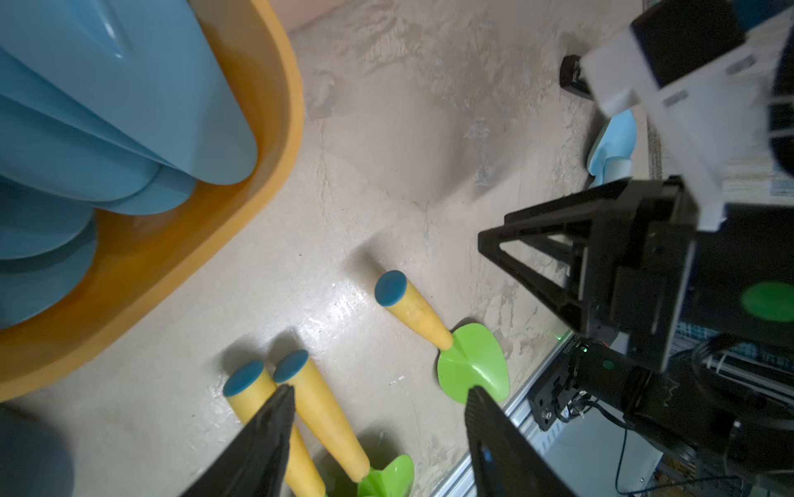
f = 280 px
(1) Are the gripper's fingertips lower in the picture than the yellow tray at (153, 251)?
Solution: Yes.
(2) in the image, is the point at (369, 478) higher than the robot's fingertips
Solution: No.
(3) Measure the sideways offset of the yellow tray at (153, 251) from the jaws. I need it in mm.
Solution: 111 mm to the left, approximately.
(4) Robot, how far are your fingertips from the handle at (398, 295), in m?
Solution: Close to 0.100 m.
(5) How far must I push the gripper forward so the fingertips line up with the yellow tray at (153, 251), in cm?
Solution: I'd say 5.5 cm.
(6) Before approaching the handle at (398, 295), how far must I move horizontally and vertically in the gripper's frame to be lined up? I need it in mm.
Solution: Go 9 mm to the right and 31 mm down.
